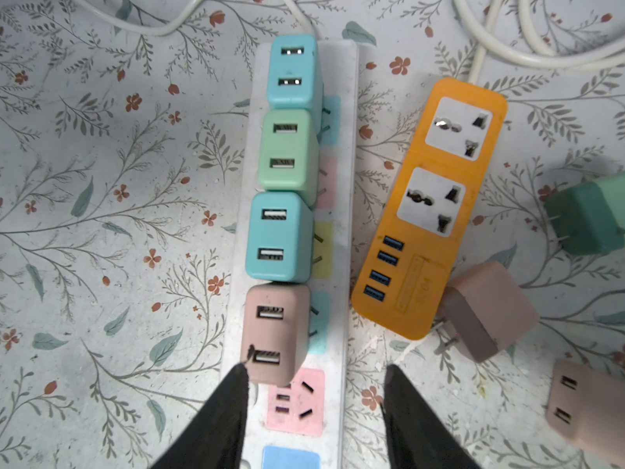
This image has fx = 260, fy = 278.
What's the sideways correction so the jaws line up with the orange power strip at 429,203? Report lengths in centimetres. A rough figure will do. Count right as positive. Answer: 7
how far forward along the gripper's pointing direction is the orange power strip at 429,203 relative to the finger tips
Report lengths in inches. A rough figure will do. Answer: 4
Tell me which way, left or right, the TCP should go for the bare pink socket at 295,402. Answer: left
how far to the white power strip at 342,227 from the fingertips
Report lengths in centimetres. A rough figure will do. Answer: 9
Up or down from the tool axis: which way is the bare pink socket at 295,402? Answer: down
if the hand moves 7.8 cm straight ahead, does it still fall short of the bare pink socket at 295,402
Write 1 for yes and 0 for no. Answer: 0
